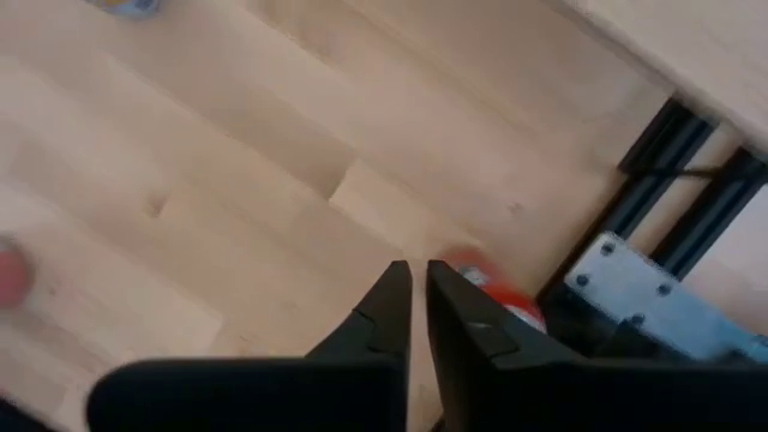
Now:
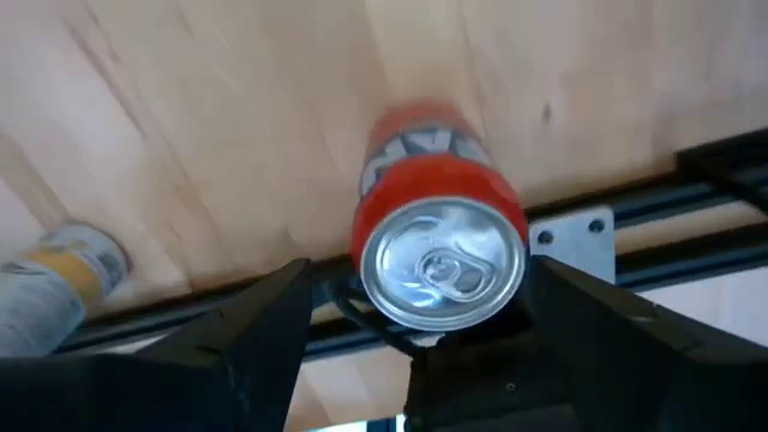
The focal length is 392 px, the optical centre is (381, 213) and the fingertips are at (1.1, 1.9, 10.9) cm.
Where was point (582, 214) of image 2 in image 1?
[593, 247]
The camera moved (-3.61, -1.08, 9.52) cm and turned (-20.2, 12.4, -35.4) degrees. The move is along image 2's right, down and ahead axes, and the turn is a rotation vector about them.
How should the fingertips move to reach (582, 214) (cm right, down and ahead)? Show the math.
Same point in image 1: (593, 247)
Lens distortion: small
Corrected for the turn = (593, 247) rotated by (20.2, -12.4, 35.4) degrees = (482, 201)
Shift in x = 482 - 582 = -100 px
Pixels from centre = 482 - 381 = 101 px
Depth = (focal length * move right - pixels from centre * move ahead) / shift = (392 * (-3.61) - 101 * 9.52) / (-100) = (-1415.12 - 961.52) / (-100) = -2376.64 / (-100) = 23.8 cm
Right of the camera = (x - centre x) * depth / focal length = (582 - 381) * 23.8 / 392 = 12.2 cm
Down from the camera = (y - centre y) * depth / focal length = (214 - 213) * 23.8 / 392 = 0.1 cm
From the fingertips = (right, down, depth) - fingertips = (12.2, 0.1, 23.8) - (1.1, 1.9, 10.9) = (11.1, -1.8, 12.9) cm
Between the fingers? no
